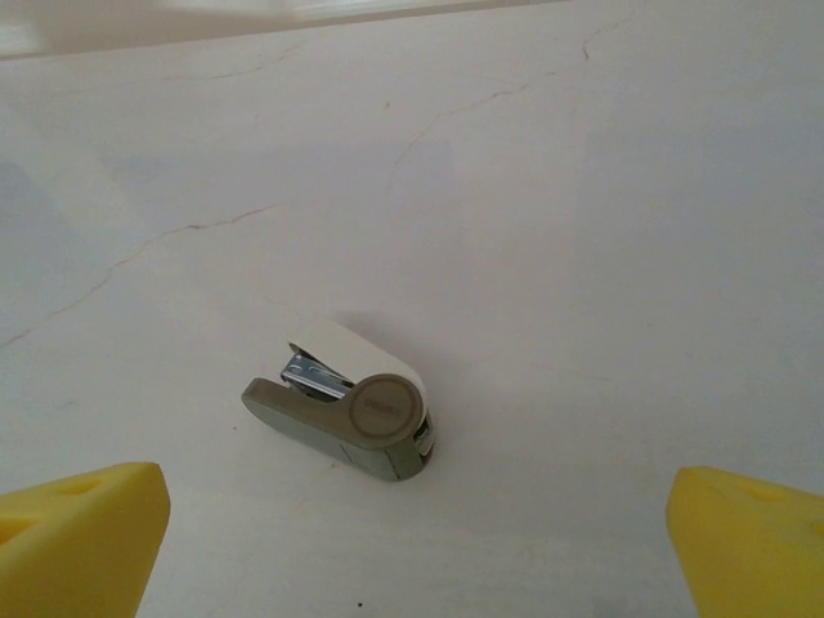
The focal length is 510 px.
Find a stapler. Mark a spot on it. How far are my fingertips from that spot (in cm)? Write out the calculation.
Where the fingertips would meet: at (416, 489), depth: about 9.4 cm
Stapler: at (348, 399), depth: about 15.9 cm
Ahead = object depth - fingertip depth = 15.9 - 9.4 = 6.5 cm
Right of the fingertips: about -2.1 cm
Down from the fingertips: about -0.5 cm
Distance = sqrt(ahead^2 + right^2 + down^2) = sqrt(6.5^2 + (-2.1)^2 + (-0.5)^2) = 6.8 cm
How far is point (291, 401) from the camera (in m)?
0.16
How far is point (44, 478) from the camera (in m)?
0.19
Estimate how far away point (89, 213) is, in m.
0.30
